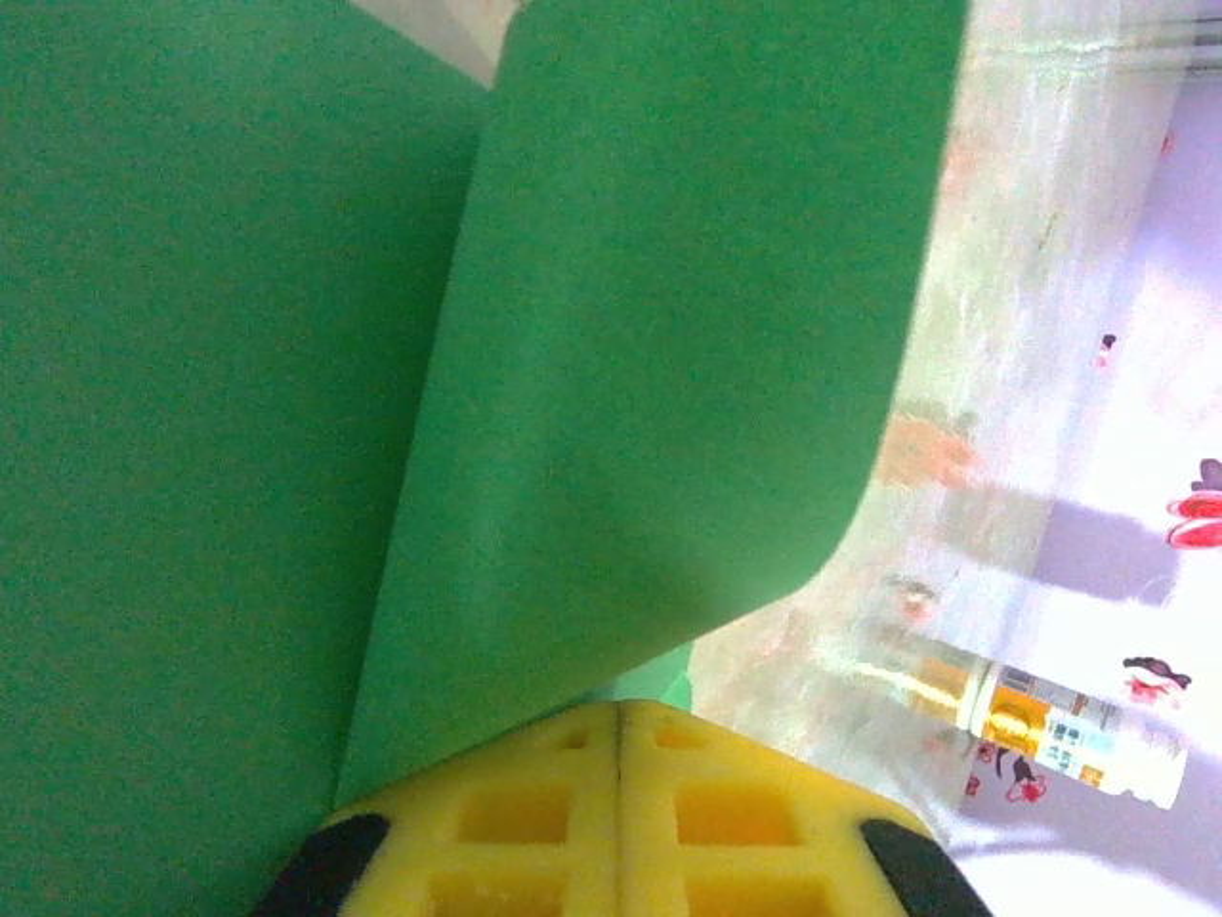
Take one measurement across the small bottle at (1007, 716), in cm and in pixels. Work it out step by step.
Physical size ≈ 4.8 cm
Edge pixels: (996, 744), (1026, 673)
Size in the image = √((1026 - 996)² + (744 - 673)²) = 77 px
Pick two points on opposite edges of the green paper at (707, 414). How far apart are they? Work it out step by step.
Physical size ≈ 4.3 cm
Edge pixels: (433, 352), (873, 452)
Size in the image = √((873 - 433)² + (452 - 352)²) = 451 px
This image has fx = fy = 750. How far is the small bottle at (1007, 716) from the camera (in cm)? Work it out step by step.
Distance = focal length × physical size / size in the image = 750 × 4.8 / 77 = 46.8 cm
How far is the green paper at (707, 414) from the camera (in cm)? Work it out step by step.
Distance = focal length × physical size / size in the image = 750 × 4.3 / 451 = 7.2 cm
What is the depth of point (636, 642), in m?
0.08
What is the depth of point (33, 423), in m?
0.04
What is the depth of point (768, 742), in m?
0.16
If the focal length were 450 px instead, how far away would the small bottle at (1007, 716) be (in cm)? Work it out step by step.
Distance = focal length × physical size / size in the image = 450 × 4.8 / 77 = 28.1 cm
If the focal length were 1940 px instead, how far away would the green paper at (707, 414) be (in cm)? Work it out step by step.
Distance = focal length × physical size / size in the image = 1940 × 4.3 / 451 = 18.5 cm
